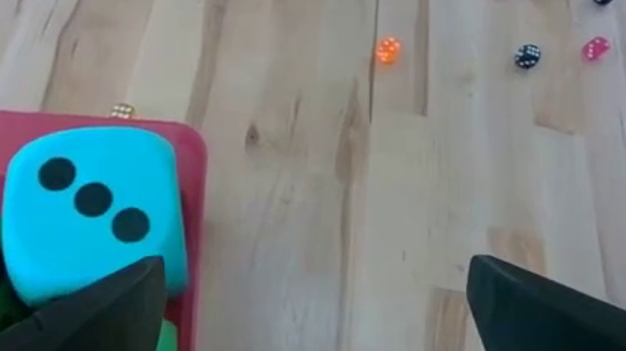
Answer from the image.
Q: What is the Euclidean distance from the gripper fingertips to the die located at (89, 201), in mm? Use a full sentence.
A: The gap from the gripper tips to the die located at (89, 201) is around 150 mm.
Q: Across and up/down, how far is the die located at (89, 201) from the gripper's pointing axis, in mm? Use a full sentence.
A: The sideways and vertical offset from the gripper's axis to the die located at (89, 201) is 96 mm left and 27 mm down.
